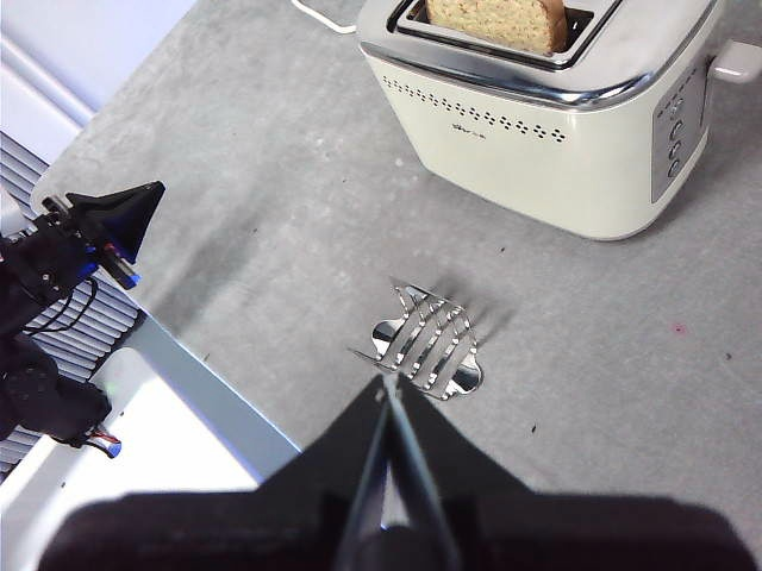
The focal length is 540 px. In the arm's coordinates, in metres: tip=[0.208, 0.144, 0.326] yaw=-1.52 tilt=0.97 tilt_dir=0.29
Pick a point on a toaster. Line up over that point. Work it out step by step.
Toaster: at (584, 137)
Going straight down, the gripper lands at: (536, 554)
Gap right in the picture ≈ 0.075 m
Gap up in the picture ≈ 0.215 m
Picture right, in the arm's axes = (cos(yaw), sin(yaw)) = (cos(-1.52), sin(-1.52)) = (0.051, -0.999)
Picture up, in the arm's axes = (-sin(yaw), cos(yaw)) = (0.999, 0.051)
Move = gap right × picture right + gap up × picture up = 0.075 × (0.051, -0.999) + 0.215 × (0.999, 0.051) = (0.219, -0.064) m
Goal = tip + move = (0.208, 0.144) + (0.219, -0.064) = (0.427, 0.080) m
Length of the move = √(0.219² + (-0.064)²) = 0.228 m
Lined up before moving (within 0.02 m)? 0.228 ≥ 0.02, so no
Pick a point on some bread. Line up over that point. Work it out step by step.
Bread: at (522, 24)
Going straight down, the gripper lands at: (536, 554)
Gap right in the picture ≈ 0.050 m, ignoring height (the point only appears left of the landing spot because of the viewpoint)
Gap up in the picture ≈ 0.291 m
Picture right, in the arm's axes = (cos(yaw), sin(yaw)) = (cos(-1.52), sin(-1.52)) = (0.051, -0.999)
Picture up, in the arm's axes = (-sin(yaw), cos(yaw)) = (0.999, 0.051)
Move = gap right × picture right + gap up × picture up = 0.050 × (0.051, -0.999) + 0.291 × (0.999, 0.051) = (0.293, -0.035) m
Goal = tip + move = (0.208, 0.144) + (0.293, -0.035) = (0.501, 0.109) m
Length of the move = √(0.293² + (-0.035)²) = 0.295 m
Lined up before moving (within 0.02 m)? 0.295 ≥ 0.02, so no
